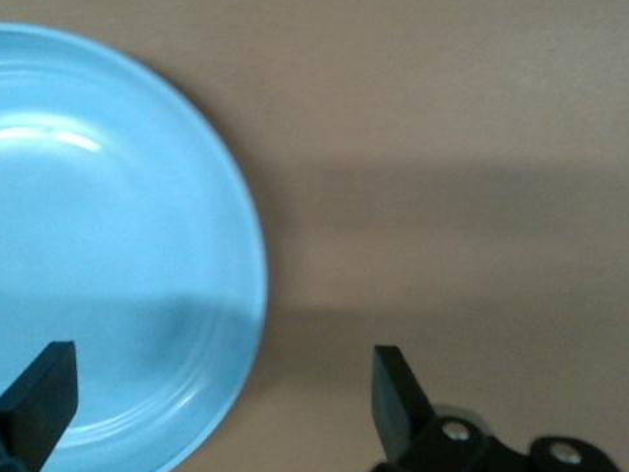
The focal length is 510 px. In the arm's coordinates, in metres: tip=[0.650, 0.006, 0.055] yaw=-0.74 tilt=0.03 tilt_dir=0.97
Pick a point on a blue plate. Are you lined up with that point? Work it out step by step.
Blue plate: pixel (22, 236)
Spot straight below the gripper: (236, 305)
Offset right in the image: about -0.091 m
Offset up in the image: about 0.028 m
Image right, in the arm's axes = (cos(yaw), sin(yaw)) = (cos(-0.74), sin(-0.74)) = (0.738, -0.674)
Image up, in the arm's axes = (-sin(yaw), cos(yaw)) = (0.674, 0.738)
Move = offset right * image right + offset up * image up = -0.091 * (0.738, -0.674) + 0.028 * (0.674, 0.738) = (-0.048, 0.082) m
New position = tip + move = (0.650, 0.006) + (-0.048, 0.082) = (0.602, 0.088) m
Length of the move = sqrt((-0.048)^2 + 0.082^2) = 0.095 m
Lined up (within 0.02 m)? 0.095 >= 0.02, so no
